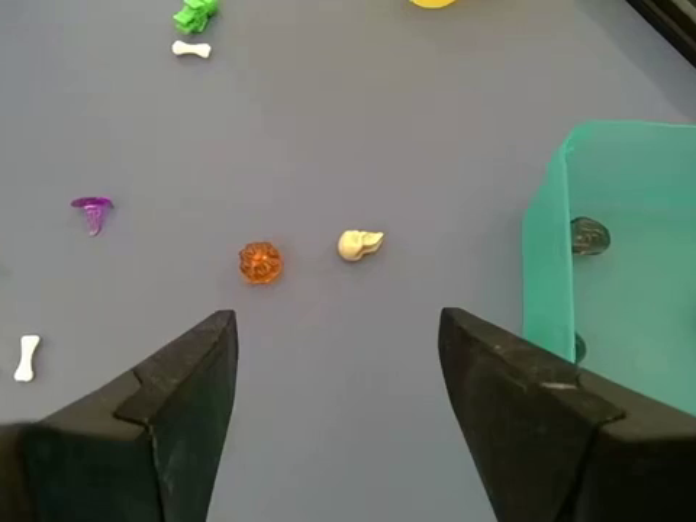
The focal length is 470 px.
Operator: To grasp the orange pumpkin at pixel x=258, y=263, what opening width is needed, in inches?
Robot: About 1 in across.
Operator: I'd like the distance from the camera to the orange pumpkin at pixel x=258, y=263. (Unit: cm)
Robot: I'd say 26 cm.
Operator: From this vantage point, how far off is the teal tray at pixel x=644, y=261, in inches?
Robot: Close to 10 in.
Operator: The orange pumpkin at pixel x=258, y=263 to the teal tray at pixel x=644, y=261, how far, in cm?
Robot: They're about 20 cm apart.
